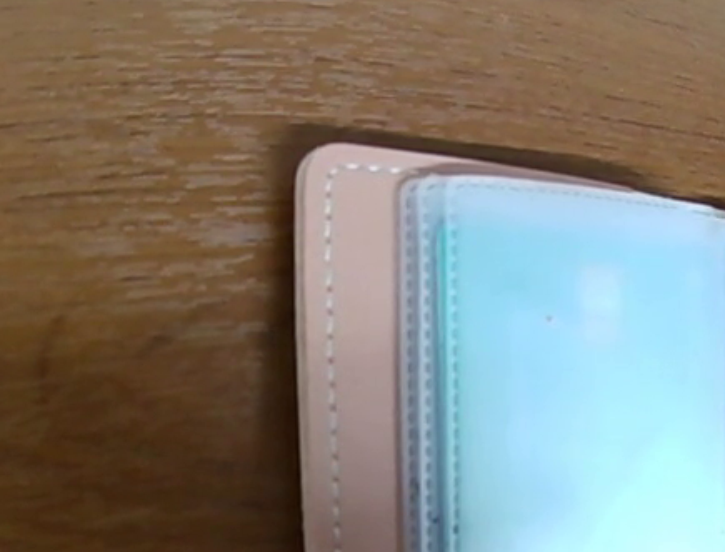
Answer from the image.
Question: How far do you reckon the card holder at (584, 464) is from the surface at (662, 89)? No need to be exact.
Answer: 7 cm

Question: How far do you reckon the surface at (262, 484) is from the surface at (112, 297)? No need to be exact.
Answer: 3 cm

Question: How far do you reckon the surface at (179, 537) is from the surface at (402, 357)? No need to be exact.
Answer: 4 cm

Question: How far do you reckon the surface at (630, 304) is from the surface at (120, 349)? No need to be exact.
Answer: 7 cm

Question: Depth reading at the card holder at (584, 464)? No need to be exact.
Answer: 9 cm

